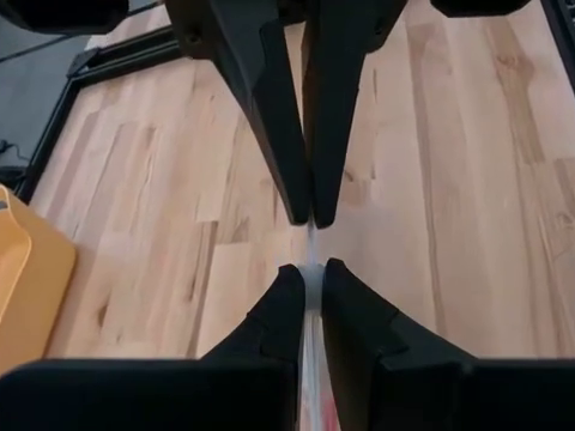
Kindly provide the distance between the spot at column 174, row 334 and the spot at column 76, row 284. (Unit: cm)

They're about 18 cm apart.

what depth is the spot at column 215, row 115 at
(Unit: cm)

I'd say 55 cm.

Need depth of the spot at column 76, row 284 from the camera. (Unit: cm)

Close to 48 cm.

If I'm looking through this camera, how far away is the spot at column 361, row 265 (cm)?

It's roughly 37 cm from the lens.

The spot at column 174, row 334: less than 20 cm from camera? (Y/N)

N

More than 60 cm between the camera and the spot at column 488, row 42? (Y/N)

N

